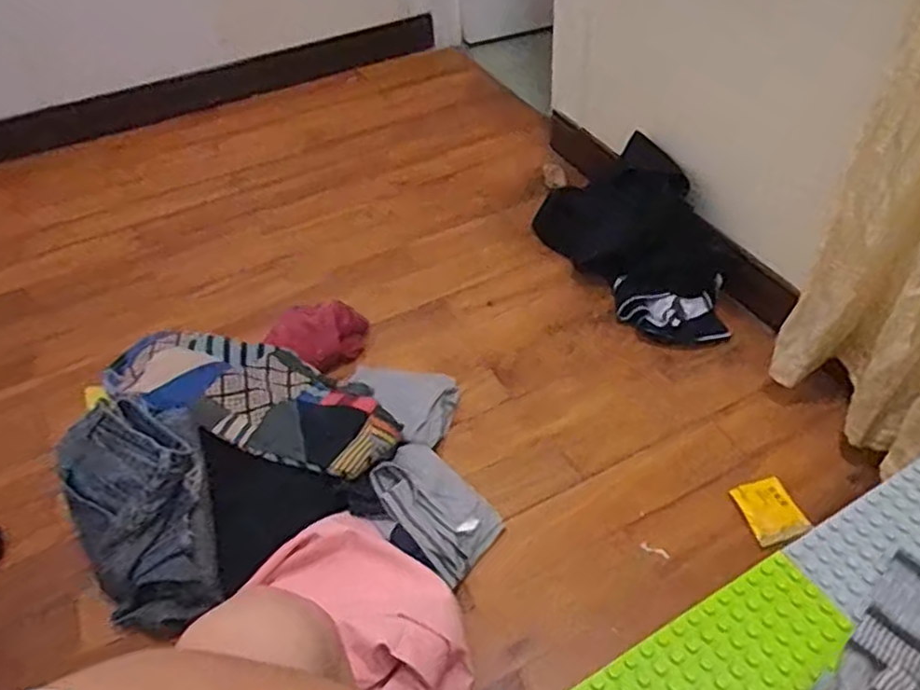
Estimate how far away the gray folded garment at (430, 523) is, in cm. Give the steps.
Endpoints: (382, 462), (475, 565)
Actual size: about 18.5 cm
Size in pixels = sqrt((475 - 382)^2 + (565 - 462)^2) = 139 px
Focal length: about 720 px
Distance from the camera = focal length * actual size / size in pixels = 720 * 18.5 / 139 = 95.8 cm
